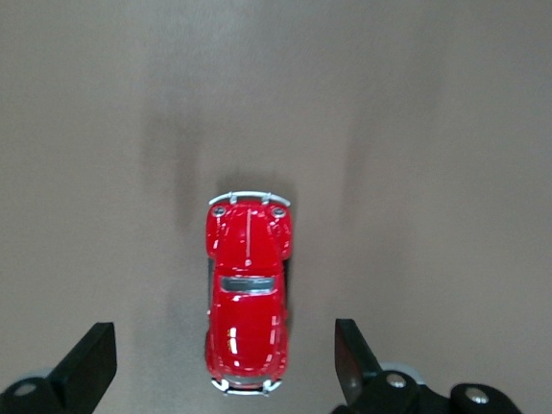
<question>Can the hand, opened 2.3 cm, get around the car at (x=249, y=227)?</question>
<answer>no</answer>
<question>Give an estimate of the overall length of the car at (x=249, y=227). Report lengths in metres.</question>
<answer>0.111 m</answer>
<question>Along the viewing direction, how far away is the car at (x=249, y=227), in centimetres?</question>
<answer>18.7 cm</answer>
